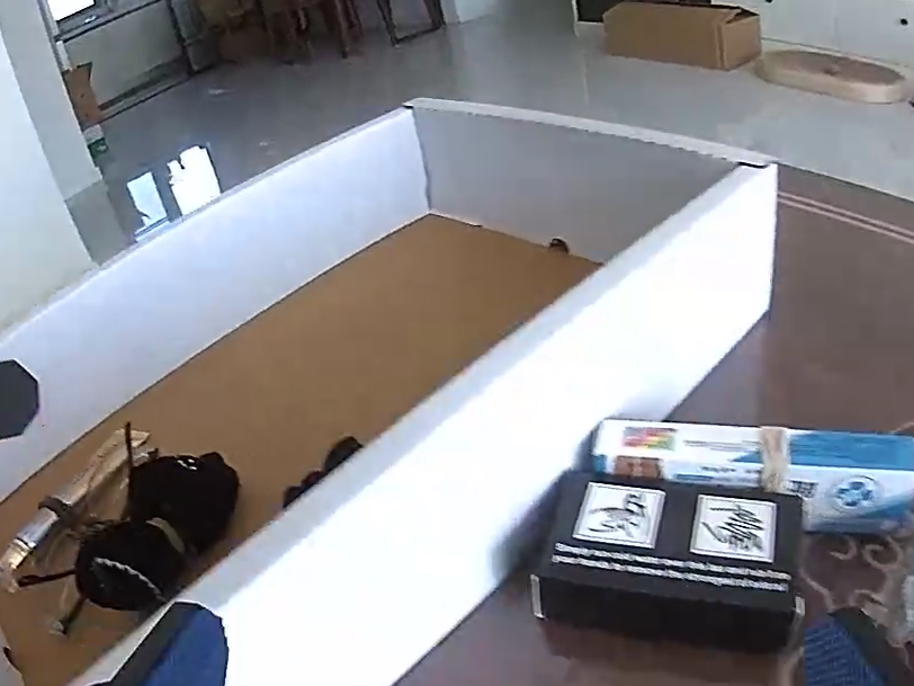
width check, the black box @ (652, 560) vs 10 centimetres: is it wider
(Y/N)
N

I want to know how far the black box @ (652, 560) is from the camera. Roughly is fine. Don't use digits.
Twenty-six centimetres

